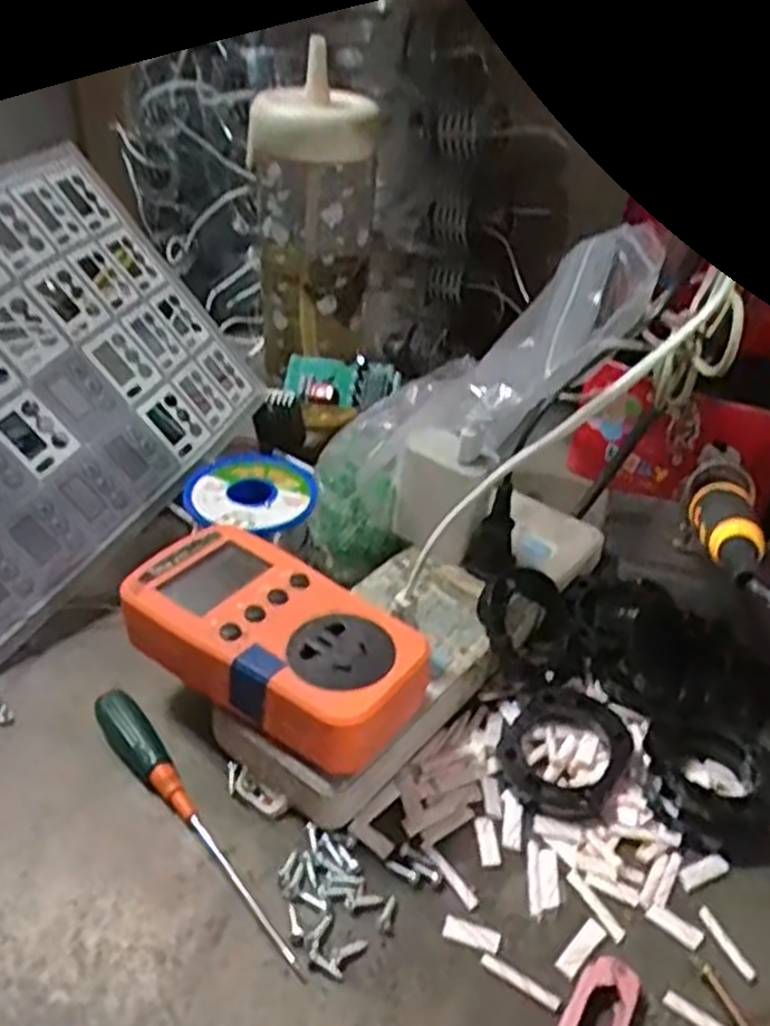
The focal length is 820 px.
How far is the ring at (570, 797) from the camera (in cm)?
35.8
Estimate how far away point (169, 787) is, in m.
0.31
